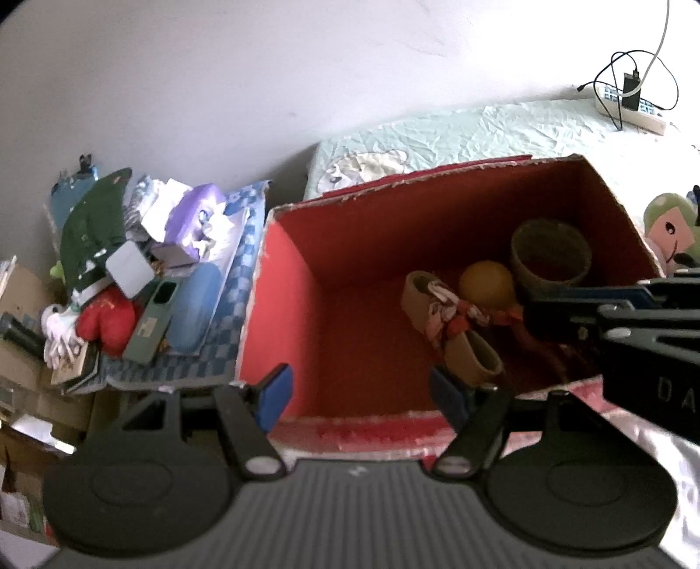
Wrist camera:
(1) What's the depth to pixel <114, 117>?
Solution: approx. 51.9 centimeters
(2) Check if pixel <507, 412> is closer to camera than pixel <285, 535>. (yes/no)
Solution: no
(3) Distance from pixel <114, 117> to pixel <450, 74>?
Solution: approx. 75.4 centimeters
(4) Which is farther out, pixel <351, 249> or pixel <419, 91>?
Solution: pixel <419, 91>
(5) What's the depth to pixel <450, 74>?
Solution: approx. 50.9 centimeters
(6) Depth of pixel <439, 206> from the viewer?
Solution: approx. 28.5 centimeters
(7) What is the direct line distance between pixel <285, 535> and pixel <419, 91>?
Solution: approx. 67.4 centimeters
